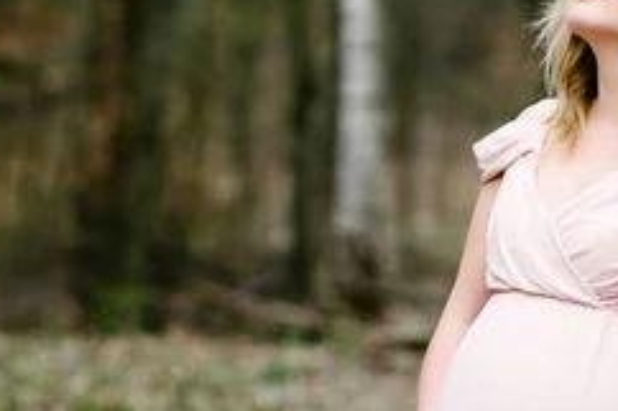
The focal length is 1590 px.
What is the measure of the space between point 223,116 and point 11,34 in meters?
3.80

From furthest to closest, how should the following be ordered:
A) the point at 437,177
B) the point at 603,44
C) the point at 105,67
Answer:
the point at 437,177, the point at 105,67, the point at 603,44

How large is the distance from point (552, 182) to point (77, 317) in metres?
11.5

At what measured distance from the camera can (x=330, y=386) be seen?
10355mm

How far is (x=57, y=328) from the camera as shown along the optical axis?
44.3 feet

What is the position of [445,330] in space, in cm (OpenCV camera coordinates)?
(25, 23, 297)

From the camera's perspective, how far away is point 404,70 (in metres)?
23.8

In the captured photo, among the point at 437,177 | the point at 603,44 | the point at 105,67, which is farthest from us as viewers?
the point at 437,177

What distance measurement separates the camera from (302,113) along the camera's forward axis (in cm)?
1486

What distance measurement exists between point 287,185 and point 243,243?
25.1 ft

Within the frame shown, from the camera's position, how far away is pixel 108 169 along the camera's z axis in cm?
1430

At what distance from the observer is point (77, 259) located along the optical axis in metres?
14.2

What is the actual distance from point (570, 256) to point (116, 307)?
11151 millimetres

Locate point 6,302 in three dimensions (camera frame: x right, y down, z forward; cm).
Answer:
(-281, 90, 1479)

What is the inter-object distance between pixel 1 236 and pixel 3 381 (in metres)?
7.71

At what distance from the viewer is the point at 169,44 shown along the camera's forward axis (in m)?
22.0

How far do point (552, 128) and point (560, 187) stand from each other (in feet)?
0.51

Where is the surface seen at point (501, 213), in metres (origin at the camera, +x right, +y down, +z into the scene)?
(0.34, 0.01, 2.80)

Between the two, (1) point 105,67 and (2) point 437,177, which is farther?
(2) point 437,177

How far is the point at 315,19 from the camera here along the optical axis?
15.8 m

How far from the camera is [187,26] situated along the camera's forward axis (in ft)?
64.0
